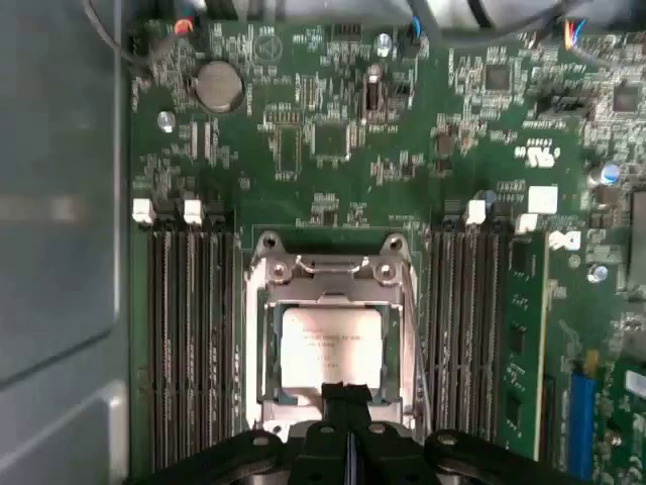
Which border of the image, right or left, is nearer to the chip seen at column 497, row 75? -> right
Would the chip seen at column 497, row 75 be cut away before the middle if you cropped the photo bit by bit from its right side? -> yes
